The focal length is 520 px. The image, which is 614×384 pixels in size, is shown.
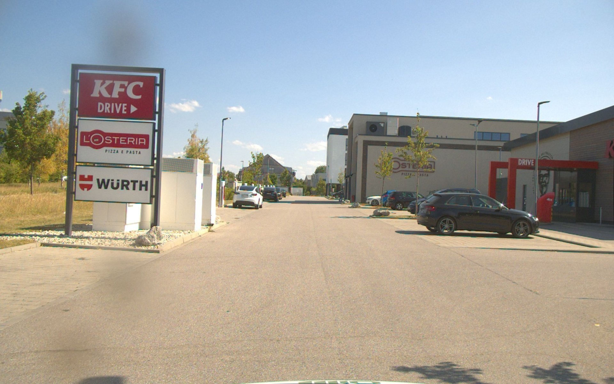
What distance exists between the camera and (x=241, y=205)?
136 ft

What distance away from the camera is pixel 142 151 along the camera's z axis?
1351 cm

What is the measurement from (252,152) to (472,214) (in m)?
49.6

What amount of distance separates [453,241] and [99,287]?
34.4 ft

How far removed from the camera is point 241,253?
1218 cm

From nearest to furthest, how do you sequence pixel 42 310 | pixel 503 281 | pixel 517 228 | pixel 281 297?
pixel 42 310 → pixel 281 297 → pixel 503 281 → pixel 517 228

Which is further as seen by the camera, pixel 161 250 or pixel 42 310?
pixel 161 250

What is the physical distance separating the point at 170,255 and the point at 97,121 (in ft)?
14.1

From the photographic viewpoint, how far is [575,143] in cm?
3287

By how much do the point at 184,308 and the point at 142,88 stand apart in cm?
842

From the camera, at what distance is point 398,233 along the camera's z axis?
1764 centimetres

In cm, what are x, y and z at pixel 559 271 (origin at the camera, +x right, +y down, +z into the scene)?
(486, 154, 1014)

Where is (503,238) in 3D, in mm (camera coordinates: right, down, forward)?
(6244, 1557, 16840)

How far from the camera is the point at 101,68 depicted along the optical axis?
13453mm

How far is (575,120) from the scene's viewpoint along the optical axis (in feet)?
107

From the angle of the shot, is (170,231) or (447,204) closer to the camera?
(170,231)

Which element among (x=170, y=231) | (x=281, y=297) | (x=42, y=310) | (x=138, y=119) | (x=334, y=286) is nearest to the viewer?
(x=42, y=310)

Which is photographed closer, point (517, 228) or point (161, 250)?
point (161, 250)

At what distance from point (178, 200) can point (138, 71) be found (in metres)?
4.52

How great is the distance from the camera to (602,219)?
29.8 m

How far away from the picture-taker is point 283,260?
36.0ft

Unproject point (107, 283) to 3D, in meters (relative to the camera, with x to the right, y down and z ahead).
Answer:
(-3.26, 1.44, 8.25)

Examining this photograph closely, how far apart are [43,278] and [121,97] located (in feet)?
20.2
